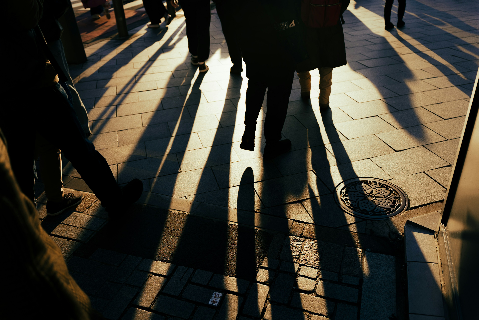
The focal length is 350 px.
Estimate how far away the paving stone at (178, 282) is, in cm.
248.2
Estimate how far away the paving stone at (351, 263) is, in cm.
257.8
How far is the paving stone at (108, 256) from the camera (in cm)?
272.9
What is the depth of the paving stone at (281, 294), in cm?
234.8
